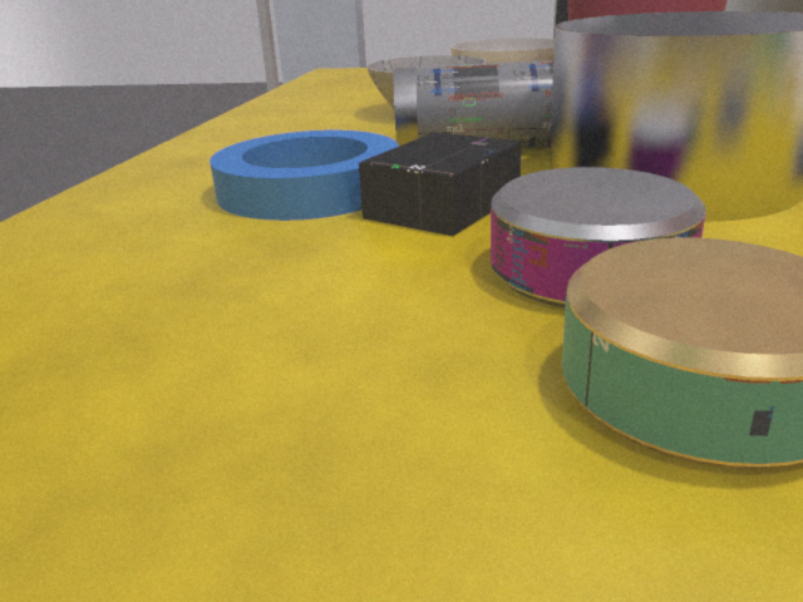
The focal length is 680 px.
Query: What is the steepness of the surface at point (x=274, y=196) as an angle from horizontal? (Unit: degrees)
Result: 90°
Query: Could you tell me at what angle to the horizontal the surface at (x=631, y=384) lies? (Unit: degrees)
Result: 90°
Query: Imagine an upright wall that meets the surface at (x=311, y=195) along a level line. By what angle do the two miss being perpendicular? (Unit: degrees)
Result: 90°
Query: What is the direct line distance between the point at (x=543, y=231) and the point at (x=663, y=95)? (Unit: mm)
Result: 120 millimeters
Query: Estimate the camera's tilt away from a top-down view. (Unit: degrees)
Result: 63°
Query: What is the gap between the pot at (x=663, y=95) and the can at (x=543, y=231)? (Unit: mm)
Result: 32 millimeters
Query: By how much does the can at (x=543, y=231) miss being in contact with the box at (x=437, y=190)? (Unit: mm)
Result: 30 millimeters
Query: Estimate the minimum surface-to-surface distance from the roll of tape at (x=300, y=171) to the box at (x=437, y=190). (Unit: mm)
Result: 7 millimeters
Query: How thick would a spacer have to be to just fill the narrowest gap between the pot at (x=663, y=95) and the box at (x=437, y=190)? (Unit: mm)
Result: 22 millimeters
